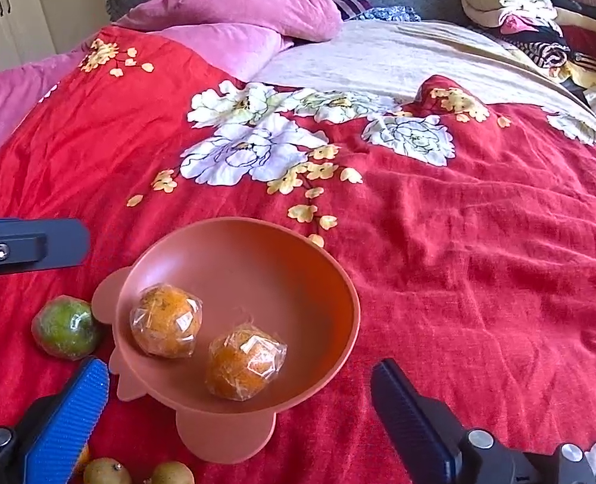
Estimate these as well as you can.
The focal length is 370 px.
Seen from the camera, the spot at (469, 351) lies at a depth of 7.0 inches.
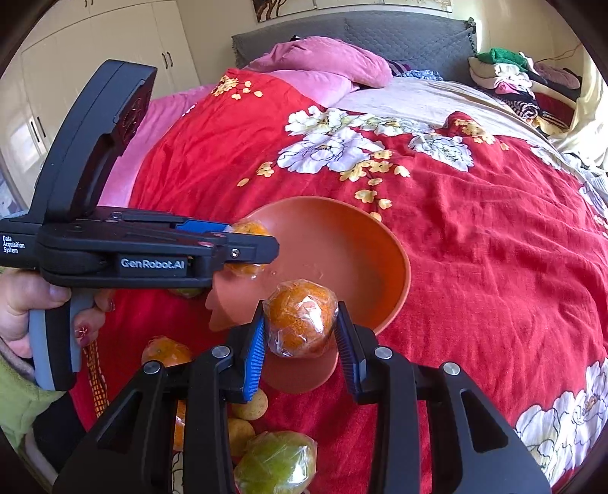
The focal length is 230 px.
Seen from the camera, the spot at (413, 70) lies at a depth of 44.5 inches.
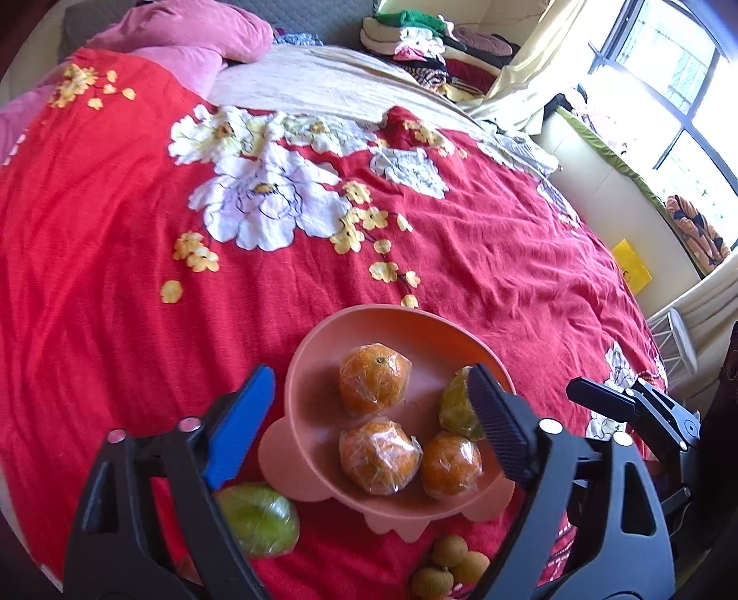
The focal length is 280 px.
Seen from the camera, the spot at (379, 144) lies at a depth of 14.6 inches.
